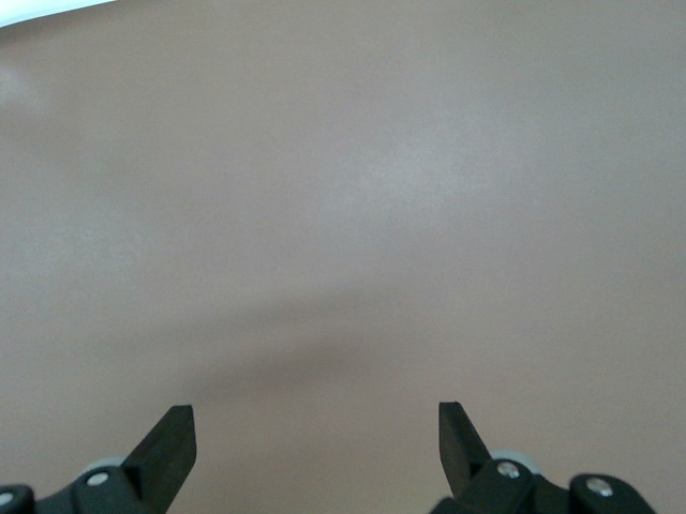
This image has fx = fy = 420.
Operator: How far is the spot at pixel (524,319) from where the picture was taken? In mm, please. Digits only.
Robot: 632
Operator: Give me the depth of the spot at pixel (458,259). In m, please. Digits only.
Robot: 0.629
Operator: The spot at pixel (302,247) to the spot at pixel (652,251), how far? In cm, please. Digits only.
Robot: 52.6
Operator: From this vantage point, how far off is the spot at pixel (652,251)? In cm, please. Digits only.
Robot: 61.6
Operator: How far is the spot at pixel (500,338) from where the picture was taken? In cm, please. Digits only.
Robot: 63.6
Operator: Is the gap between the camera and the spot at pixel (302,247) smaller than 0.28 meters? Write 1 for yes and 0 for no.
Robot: 0
